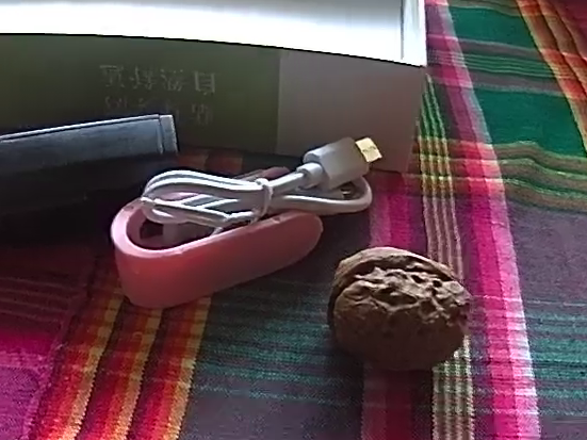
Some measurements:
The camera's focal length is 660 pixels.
Should a gripper that must stay clear of the lone walnut @ x=400, y=304 avoid moving left from the dark cylinder @ x=39, y=193, as seen by the camera?
no
To push the dark cylinder @ x=39, y=193 away from the lone walnut @ x=400, y=304, should I put my hand on the left or right side of the dark cylinder @ x=39, y=193, as seen from the camera?
right
